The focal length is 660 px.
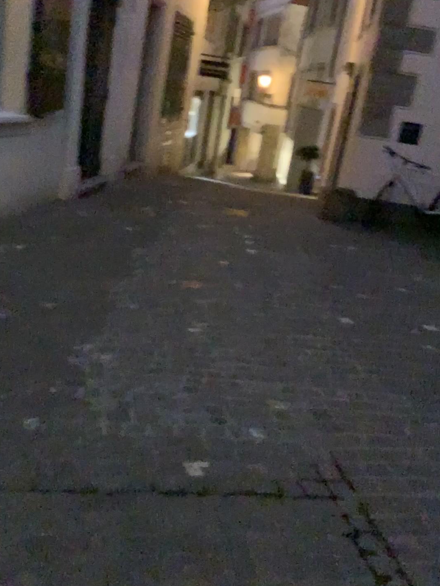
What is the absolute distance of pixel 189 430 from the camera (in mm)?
2769

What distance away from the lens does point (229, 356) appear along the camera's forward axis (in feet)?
11.9

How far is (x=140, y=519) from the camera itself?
2140mm

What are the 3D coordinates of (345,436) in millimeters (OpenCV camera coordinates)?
(558, 636, 2963)

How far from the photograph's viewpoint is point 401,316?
4.74 m

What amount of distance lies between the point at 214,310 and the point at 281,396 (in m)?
1.20

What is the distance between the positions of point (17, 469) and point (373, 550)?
1.23m

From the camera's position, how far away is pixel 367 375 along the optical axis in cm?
366

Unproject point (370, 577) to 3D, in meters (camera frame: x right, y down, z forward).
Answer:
(0.47, 0.88, 2.10)

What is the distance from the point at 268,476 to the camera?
8.36 feet

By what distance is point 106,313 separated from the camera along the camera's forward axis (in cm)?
394

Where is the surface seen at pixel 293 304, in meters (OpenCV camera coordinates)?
(0.53, 0.08, 4.74)

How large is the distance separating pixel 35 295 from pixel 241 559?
244cm

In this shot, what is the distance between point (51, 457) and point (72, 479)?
0.50ft

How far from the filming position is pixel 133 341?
11.8 feet

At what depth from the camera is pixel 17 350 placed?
3.22m
